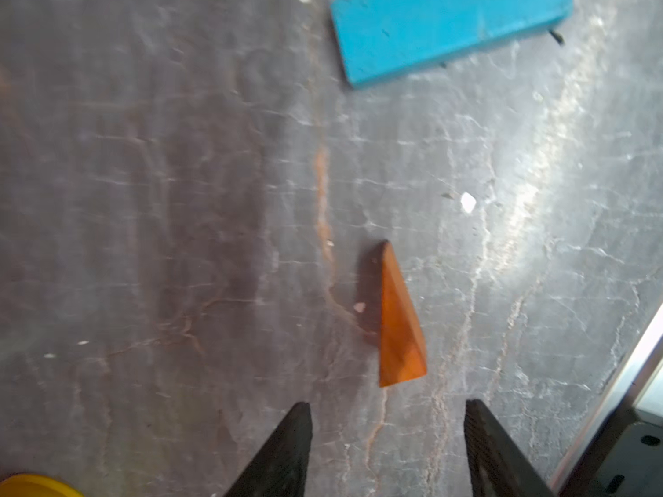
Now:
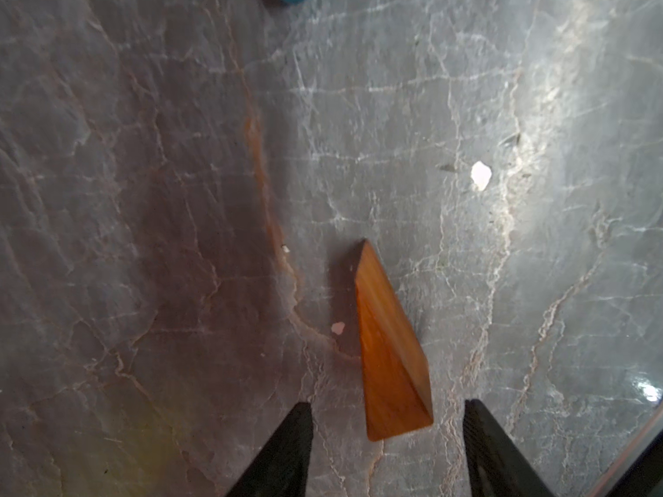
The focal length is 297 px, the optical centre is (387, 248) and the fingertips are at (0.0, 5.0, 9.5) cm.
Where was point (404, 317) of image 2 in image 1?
[410, 301]
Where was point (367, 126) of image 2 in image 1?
[395, 165]
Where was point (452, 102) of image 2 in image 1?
[451, 154]
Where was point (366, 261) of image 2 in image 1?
[388, 255]
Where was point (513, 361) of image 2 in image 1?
[489, 344]
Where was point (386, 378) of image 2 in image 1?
[400, 337]
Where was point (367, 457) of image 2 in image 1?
[370, 426]
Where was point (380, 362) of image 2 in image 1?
[397, 324]
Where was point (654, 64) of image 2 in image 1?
[577, 142]
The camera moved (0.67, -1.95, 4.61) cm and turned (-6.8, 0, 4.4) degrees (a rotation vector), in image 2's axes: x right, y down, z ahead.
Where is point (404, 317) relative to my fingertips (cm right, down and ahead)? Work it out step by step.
Match in image 1: (410, 301)
Lens distortion: small
Without the rotation = (410, 301) rotated by (6.8, 0, -4.4) degrees = (412, 263)
Parallax in y = 263 - 317 = -54 px
Pixels from centre = 263 - 248 = 15 px
Depth = (focal length × move down - pixels from centre × move ahead) / parallax = (297 × (-1.95) - 15 × 4.61) / (-54) = (-579.15 - 69.15) / (-54) = -648.3 / (-54) = 12.0 cm
Right of the camera ≈ 0.7 cm
Down from the camera ≈ 2.6 cm
Offset = (right, down, depth) - fingertips = (0.7, 2.6, 12.0) - (0.0, 5.0, 9.5) = (0.7, -2.4, 2.5) cm
Between the fingers? no
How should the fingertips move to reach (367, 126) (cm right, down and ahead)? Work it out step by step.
Match in image 1: (395, 165)
Lens distortion: small
Without the rotation = (395, 165) rotated by (6.8, 0, -4.4) degrees = (387, 125)
Parallax in x = 387 - 367 = 20 px
Pixels from centre = 387 - 387 = 0 px
Depth = (focal length × move right - pixels from centre × move ahead) / parallax = (297 × 0.67 - 0 × 4.61) / 20 = (198.99 - 0) / 20 = 198.99 / 20 = 9.9 cm
Right of the camera ≈ -0.7 cm
Down from the camera ≈ -3.8 cm
Offset = (right, down, depth) - fingertips = (-0.7, -3.8, 9.9) - (0.0, 5.0, 9.5) = (-0.7, -8.8, 0.4) cm
Between the fingers? no
